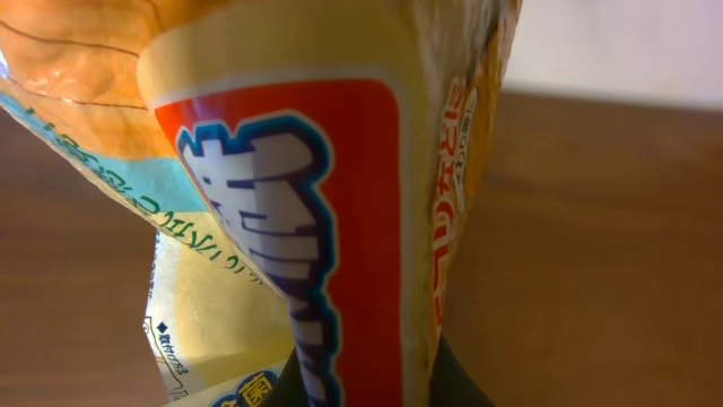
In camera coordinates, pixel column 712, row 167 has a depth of 37 cm.
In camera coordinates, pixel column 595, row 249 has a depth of 32 cm.
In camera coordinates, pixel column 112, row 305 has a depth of 23 cm.
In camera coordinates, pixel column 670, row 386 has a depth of 29 cm.
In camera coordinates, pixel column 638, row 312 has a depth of 31 cm.
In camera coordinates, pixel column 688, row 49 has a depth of 40 cm.
